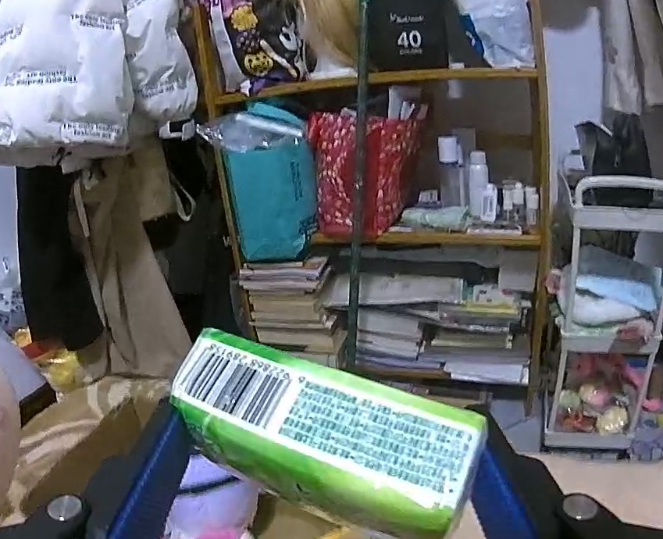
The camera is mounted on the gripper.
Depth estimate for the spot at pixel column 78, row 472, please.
Around 28.5 centimetres.

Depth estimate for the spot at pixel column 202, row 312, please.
Around 125.0 centimetres.

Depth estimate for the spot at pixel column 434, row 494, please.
Around 8.6 centimetres.

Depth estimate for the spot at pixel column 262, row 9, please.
Around 89.1 centimetres.

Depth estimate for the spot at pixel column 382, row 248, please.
Around 103.1 centimetres.

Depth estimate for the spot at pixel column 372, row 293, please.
Around 106.6 centimetres.

